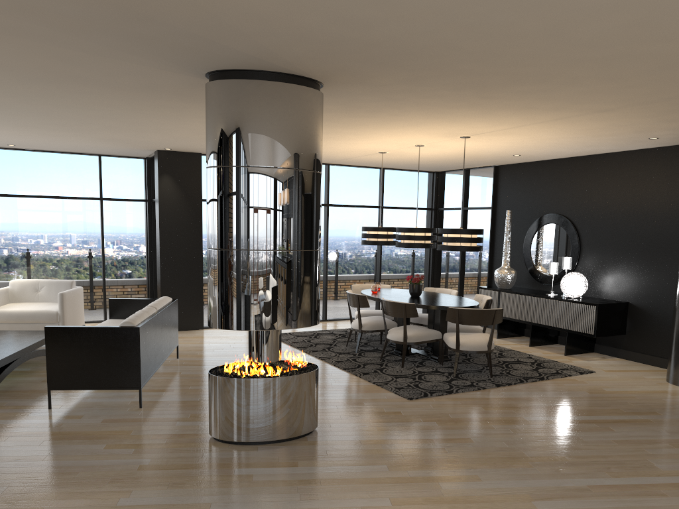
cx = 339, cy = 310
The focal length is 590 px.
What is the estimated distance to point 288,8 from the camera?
2.91m

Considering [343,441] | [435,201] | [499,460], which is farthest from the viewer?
[435,201]

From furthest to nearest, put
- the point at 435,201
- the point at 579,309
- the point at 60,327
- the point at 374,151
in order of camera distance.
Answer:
the point at 435,201, the point at 374,151, the point at 579,309, the point at 60,327

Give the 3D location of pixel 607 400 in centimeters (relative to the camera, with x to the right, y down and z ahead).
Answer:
(269, 90, 587)

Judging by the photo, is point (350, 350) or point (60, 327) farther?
point (350, 350)

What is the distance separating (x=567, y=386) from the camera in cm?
639

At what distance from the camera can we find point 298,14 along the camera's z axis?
2992 mm

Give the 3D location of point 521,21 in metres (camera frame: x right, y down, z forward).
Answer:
(0.94, -1.49, 3.02)

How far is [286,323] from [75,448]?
1.81 m

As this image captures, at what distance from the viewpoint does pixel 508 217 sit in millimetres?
9005

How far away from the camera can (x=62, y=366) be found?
518 cm

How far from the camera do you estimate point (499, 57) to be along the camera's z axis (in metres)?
3.65

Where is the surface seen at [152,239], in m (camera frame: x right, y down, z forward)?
(-3.15, -1.19, 9.84)

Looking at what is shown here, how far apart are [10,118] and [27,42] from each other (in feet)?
10.5

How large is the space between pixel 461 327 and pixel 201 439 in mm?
4012

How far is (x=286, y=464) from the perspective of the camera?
412cm

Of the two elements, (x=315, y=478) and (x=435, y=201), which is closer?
(x=315, y=478)

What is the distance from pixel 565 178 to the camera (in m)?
8.52

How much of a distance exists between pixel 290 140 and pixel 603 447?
3368 mm

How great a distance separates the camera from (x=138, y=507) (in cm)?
346

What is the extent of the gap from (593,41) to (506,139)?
3.71 metres

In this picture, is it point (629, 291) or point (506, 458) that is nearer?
point (506, 458)

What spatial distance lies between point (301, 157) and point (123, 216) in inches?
252
